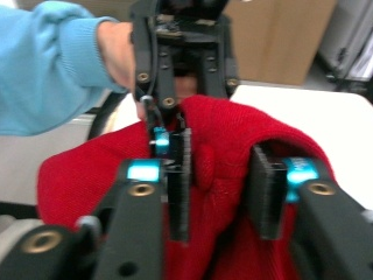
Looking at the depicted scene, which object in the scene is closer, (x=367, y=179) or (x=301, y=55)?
(x=367, y=179)

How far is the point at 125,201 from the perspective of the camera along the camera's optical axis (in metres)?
0.064

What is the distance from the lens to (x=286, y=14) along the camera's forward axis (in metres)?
1.669

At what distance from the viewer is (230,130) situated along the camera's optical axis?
0.104 m

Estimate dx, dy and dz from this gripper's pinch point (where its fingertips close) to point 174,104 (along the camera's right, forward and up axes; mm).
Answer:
(-17, 31, 26)

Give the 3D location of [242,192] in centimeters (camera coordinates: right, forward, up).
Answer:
(2.3, 10.2, -2.1)

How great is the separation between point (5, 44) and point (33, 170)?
1131 mm

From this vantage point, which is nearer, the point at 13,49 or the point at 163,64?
the point at 163,64

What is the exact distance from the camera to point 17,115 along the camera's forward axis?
1.010ft

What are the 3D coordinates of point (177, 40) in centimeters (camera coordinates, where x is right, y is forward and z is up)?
(-0.6, 16.6, 6.5)

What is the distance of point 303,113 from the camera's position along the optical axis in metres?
0.554

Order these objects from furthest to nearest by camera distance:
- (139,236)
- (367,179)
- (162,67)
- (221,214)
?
(367,179) > (162,67) > (221,214) > (139,236)

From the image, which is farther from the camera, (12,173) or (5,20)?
(12,173)

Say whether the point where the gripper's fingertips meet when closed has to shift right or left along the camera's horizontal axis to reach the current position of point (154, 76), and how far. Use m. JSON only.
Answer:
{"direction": "left", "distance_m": 0.029}

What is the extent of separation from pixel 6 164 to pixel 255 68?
1.693 meters

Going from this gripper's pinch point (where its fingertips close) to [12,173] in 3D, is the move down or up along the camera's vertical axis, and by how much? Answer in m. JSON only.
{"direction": "down", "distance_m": 0.151}

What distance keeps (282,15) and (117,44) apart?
1.775 m

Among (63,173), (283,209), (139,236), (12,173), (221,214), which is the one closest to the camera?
(139,236)

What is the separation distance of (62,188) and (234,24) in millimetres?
1814

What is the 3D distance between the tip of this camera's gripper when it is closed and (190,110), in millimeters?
29

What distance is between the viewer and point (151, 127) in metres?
0.146

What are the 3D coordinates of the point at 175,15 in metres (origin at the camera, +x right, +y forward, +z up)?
(-0.007, 0.171, 0.084)

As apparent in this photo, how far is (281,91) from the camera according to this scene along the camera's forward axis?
622 mm

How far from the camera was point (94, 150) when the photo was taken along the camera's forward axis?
15.0 centimetres

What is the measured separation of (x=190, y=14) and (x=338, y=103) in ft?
1.840

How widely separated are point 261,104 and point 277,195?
51.9 cm

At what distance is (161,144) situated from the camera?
0.435 feet
